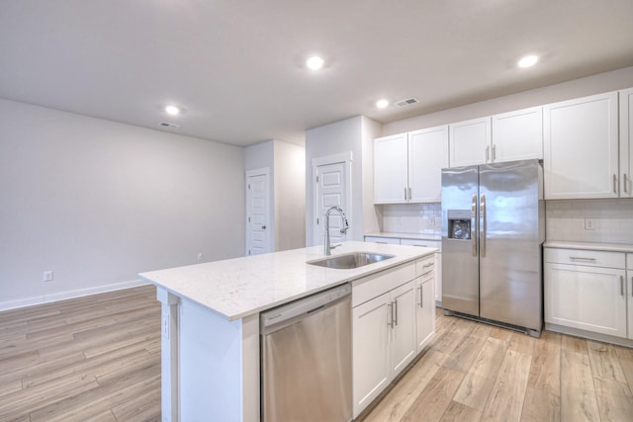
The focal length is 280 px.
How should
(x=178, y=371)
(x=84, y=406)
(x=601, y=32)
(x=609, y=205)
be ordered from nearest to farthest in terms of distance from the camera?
(x=178, y=371)
(x=84, y=406)
(x=601, y=32)
(x=609, y=205)

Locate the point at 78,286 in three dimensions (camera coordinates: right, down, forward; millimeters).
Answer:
(-3459, 1093, 4020)

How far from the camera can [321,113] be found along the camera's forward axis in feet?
13.2

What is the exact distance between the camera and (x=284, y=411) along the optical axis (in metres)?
1.16

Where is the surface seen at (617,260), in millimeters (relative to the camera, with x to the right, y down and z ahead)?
(2664, 437, 2445)

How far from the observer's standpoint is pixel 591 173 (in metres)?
2.69

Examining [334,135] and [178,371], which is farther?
[334,135]

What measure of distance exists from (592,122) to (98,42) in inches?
179

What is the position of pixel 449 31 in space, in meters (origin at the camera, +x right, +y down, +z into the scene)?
(1.06, -1.43, 2.20)

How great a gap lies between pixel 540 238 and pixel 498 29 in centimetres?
196

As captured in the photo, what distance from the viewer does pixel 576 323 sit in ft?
8.65

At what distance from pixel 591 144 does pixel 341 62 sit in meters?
2.56

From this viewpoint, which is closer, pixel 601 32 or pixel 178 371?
pixel 178 371

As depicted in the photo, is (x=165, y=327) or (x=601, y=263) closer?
(x=165, y=327)

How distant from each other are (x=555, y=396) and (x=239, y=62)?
11.9 ft

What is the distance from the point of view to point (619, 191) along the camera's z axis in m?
2.57

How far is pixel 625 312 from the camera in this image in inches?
95.1

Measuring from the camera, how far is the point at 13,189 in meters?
3.58

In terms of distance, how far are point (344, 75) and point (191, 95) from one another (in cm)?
190

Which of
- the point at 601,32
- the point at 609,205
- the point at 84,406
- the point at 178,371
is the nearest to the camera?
the point at 178,371

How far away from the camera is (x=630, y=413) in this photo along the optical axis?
1681 millimetres

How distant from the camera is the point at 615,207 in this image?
2.83m

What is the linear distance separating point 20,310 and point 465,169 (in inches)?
223
